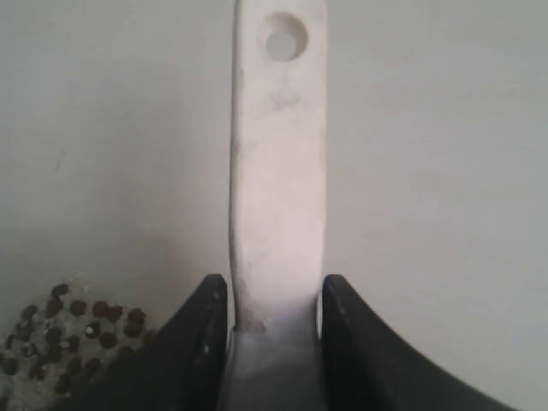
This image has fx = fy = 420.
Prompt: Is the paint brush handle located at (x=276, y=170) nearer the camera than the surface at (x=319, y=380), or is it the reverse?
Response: the surface at (x=319, y=380)

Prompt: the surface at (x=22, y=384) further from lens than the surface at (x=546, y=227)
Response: yes

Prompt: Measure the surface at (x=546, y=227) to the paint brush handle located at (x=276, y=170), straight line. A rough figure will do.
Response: approx. 124 mm

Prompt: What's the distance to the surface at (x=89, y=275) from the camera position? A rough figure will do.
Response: approx. 218 mm

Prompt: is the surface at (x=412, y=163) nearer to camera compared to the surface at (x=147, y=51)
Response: yes

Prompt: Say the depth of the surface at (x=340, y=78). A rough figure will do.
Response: approx. 208 mm

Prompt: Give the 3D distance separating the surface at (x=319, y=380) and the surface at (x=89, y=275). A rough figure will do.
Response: approx. 181 mm

